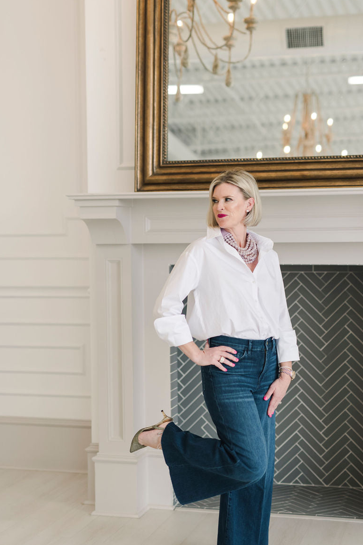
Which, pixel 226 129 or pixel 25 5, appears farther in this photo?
pixel 25 5

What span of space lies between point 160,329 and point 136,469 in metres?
1.14

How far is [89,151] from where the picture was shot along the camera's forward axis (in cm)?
349

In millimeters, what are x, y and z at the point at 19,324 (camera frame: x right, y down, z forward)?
(-952, 303, 4118)

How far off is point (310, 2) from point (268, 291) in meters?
1.42

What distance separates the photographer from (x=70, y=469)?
13.2 ft

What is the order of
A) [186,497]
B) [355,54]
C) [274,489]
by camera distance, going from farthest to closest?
[274,489] > [355,54] > [186,497]

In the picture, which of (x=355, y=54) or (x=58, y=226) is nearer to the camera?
(x=355, y=54)

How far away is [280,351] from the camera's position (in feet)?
8.68

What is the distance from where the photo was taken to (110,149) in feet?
11.3

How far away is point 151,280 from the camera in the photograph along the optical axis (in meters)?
3.42

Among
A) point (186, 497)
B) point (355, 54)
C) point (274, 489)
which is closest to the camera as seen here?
point (186, 497)

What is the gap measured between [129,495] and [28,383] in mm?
1112

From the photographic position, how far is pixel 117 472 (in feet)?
10.9

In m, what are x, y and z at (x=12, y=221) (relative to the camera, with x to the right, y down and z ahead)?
(-0.99, -0.30, 4.12)

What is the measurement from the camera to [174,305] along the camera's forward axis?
2.46 meters

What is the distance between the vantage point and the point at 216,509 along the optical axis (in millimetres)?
3352

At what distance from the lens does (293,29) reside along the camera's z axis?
3165mm

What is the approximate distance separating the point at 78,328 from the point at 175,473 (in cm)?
163

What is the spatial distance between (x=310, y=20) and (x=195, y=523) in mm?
2342

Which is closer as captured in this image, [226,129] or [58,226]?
[226,129]

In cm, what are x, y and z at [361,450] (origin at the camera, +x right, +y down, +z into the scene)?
(96, 95, 368)

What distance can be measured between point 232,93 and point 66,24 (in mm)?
1268
